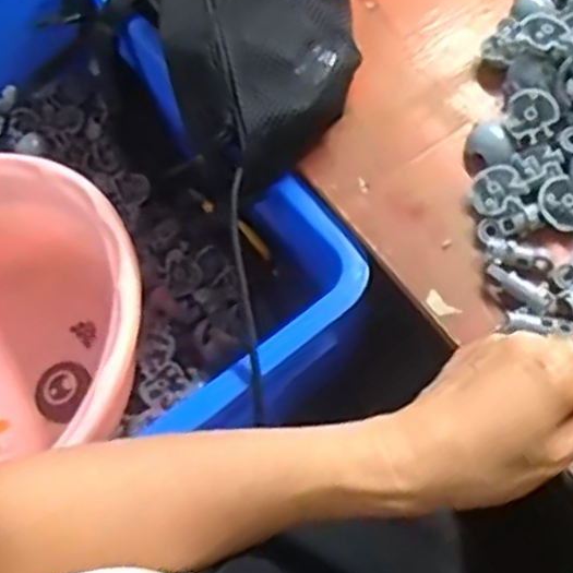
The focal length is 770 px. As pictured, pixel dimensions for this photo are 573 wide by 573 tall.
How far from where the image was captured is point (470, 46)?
599 mm

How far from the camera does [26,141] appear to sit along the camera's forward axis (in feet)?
2.646

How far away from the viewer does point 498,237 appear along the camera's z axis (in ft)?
1.647

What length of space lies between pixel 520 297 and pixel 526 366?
0.128 metres

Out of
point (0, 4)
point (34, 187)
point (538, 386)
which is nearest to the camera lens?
point (538, 386)

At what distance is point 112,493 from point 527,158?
333 millimetres

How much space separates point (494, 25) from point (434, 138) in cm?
12.9

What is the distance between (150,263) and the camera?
0.736 metres

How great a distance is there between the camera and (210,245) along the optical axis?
2.403 ft

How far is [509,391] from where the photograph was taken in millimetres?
352

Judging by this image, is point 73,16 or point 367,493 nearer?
point 367,493

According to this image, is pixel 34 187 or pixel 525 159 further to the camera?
pixel 34 187

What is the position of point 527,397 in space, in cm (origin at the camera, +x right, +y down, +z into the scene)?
(10.9, 5.0, 34.8)

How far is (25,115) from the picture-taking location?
2.732 ft

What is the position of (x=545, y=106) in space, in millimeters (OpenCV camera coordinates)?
(183, -126, 519)

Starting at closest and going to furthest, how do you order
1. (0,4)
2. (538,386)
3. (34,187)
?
1. (538,386)
2. (34,187)
3. (0,4)

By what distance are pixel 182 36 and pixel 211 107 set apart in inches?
2.32

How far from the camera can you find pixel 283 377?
1.790ft

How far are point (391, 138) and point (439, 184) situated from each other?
0.058 m

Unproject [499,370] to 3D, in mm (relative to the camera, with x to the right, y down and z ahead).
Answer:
(100, 39, 361)

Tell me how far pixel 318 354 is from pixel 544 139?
8.63 inches

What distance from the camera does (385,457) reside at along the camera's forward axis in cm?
35.7

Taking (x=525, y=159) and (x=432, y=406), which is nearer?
(x=432, y=406)
